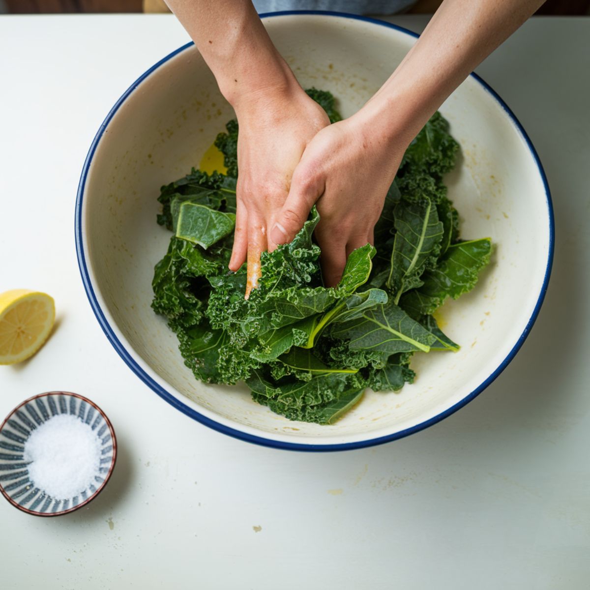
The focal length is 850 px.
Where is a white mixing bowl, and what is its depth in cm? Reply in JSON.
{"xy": [182, 140], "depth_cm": 73.1}
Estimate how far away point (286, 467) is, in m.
0.706
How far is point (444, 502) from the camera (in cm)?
70.9
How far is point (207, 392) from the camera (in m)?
0.669
